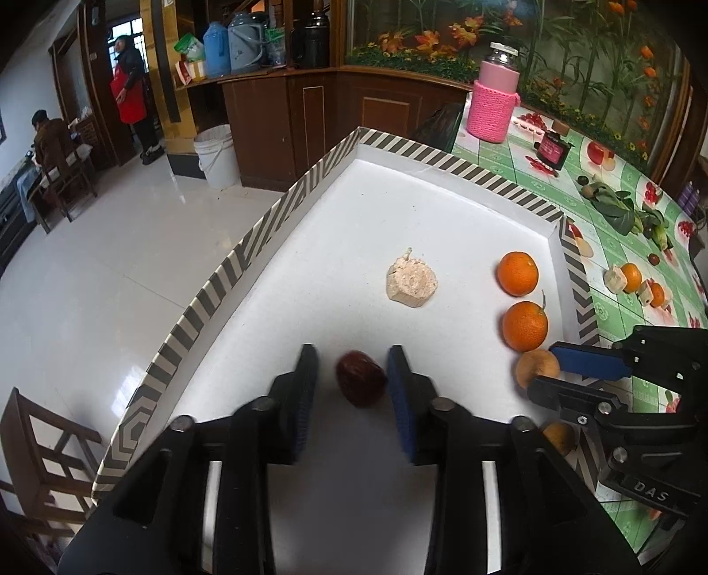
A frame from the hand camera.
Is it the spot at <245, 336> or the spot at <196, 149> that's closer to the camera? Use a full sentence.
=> The spot at <245, 336> and the spot at <196, 149> differ in depth, and the closer of them is the spot at <245, 336>.
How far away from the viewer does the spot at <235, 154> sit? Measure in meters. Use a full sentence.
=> Relative to the camera, the spot at <235, 154> sits at a depth of 1.445 m.
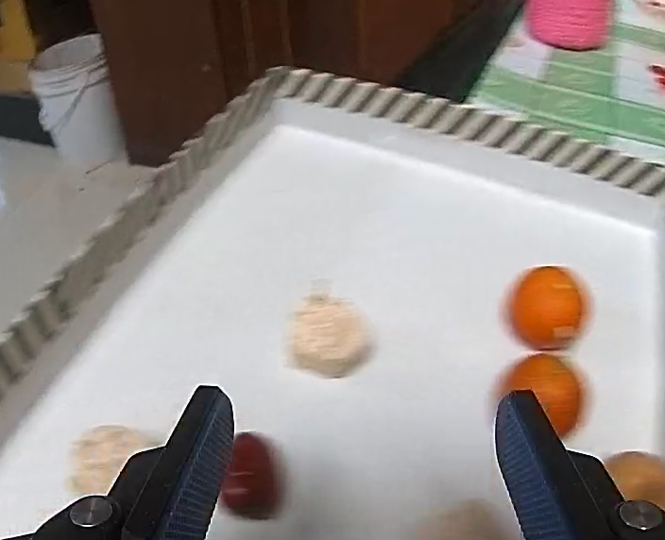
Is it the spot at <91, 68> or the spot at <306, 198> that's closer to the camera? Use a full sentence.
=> The spot at <91, 68> and the spot at <306, 198> differ in depth, and the closer of them is the spot at <306, 198>.
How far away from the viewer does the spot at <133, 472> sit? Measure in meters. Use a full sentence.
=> Relative to the camera, the spot at <133, 472> sits at a depth of 0.089 m.
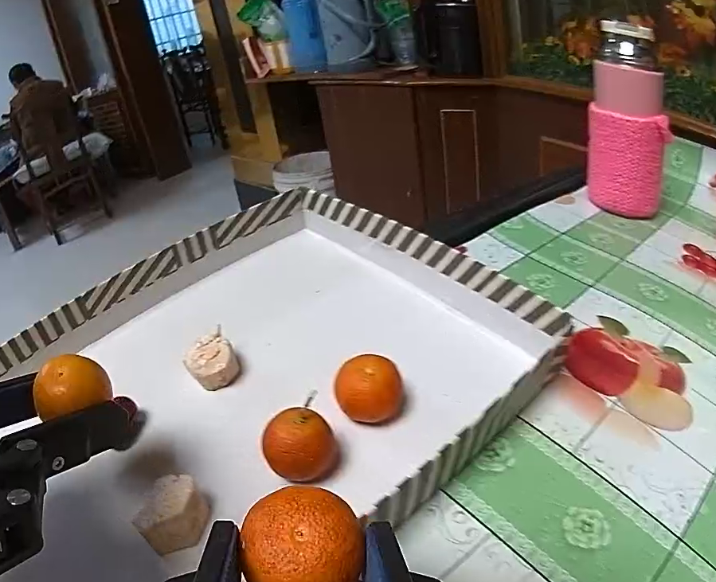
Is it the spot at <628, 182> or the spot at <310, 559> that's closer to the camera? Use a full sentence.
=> The spot at <628, 182> and the spot at <310, 559> differ in depth, and the closer of them is the spot at <310, 559>.
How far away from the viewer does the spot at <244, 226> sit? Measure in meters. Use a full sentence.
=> Relative to the camera, the spot at <244, 226> sits at a depth of 0.344 m.
